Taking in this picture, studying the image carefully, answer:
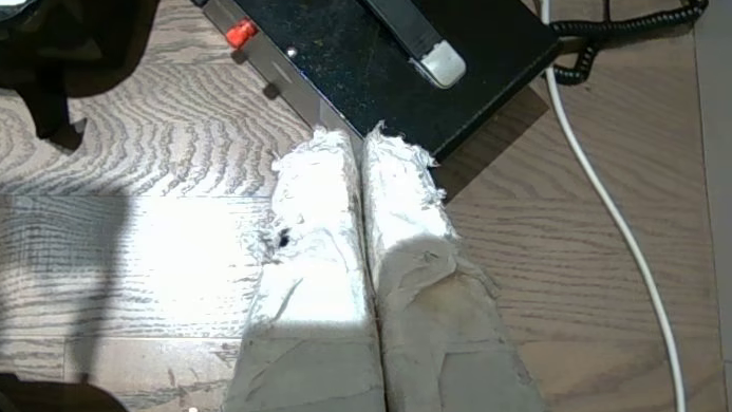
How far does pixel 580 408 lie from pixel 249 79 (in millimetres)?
442

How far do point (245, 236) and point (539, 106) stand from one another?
313mm

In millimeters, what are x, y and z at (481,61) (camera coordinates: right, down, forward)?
(86, -110, 527)

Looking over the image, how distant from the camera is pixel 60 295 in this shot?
24.25 inches

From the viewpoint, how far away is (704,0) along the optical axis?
2.218ft

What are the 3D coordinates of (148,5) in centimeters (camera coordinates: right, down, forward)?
(-22.2, -20.4, 66.9)

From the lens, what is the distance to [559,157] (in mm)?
679

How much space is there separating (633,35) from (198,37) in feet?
1.405

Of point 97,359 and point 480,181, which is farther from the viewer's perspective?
point 480,181

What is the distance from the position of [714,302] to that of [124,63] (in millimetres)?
619

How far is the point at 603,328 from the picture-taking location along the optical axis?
66.3 centimetres

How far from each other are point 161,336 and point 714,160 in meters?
0.551

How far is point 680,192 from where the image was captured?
688mm

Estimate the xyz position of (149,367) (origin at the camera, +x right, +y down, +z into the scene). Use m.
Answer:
(-0.201, 0.149, 0.613)

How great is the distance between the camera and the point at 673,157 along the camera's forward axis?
692mm

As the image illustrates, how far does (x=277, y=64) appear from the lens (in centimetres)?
56.6

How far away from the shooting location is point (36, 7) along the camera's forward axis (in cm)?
49.2

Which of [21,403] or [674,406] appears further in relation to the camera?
[674,406]

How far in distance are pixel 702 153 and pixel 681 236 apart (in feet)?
0.279

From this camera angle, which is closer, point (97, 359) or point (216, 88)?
point (97, 359)

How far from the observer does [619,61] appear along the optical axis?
70.2 centimetres
